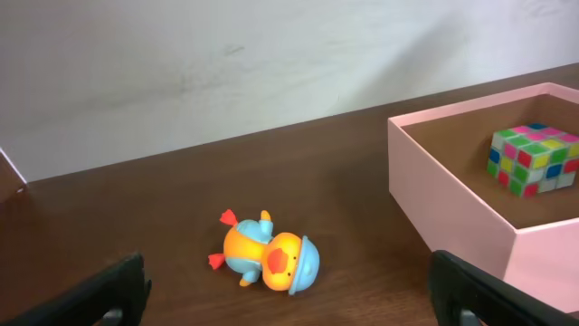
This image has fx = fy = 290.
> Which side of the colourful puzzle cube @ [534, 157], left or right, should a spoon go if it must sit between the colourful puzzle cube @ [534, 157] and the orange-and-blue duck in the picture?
Left
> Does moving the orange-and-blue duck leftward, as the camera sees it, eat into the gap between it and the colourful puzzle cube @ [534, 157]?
No
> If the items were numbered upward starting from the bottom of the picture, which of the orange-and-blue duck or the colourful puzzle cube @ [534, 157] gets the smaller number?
The orange-and-blue duck
